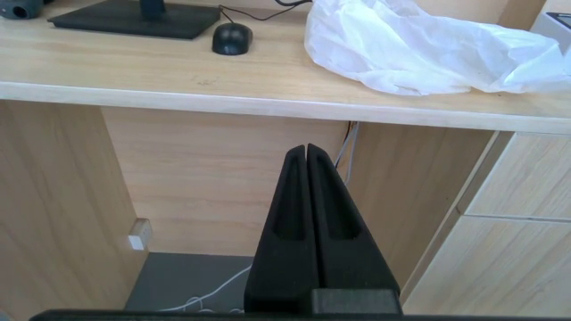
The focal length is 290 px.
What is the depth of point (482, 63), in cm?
26.9
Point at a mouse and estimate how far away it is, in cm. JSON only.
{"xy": [233, 34], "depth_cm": 39.1}
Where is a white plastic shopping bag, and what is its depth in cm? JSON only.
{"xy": [413, 53], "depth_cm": 29.8}
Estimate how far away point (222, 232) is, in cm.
112.5
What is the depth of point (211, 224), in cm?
109.7
